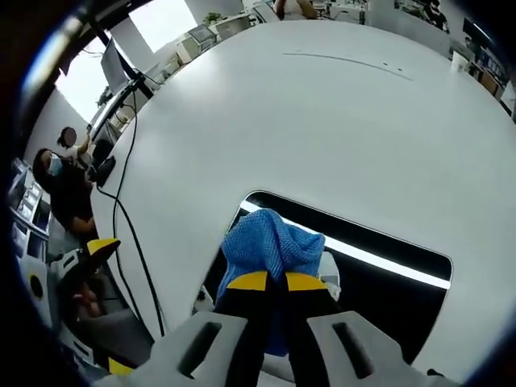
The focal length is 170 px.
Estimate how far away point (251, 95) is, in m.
0.237
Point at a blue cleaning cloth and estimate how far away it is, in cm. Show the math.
Position in the image: (262, 242)
Opposite edges: (256, 211), (272, 278)
Size in pixels = √((272 − 256)² + (278 − 211)²) = 69 px
Actual size ≈ 4.4 cm
Depth = focal length × actual size ÷ size in pixels = 170 × 4.4 ÷ 69 = 10.8 cm
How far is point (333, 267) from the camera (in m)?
0.116
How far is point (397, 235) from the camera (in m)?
0.115
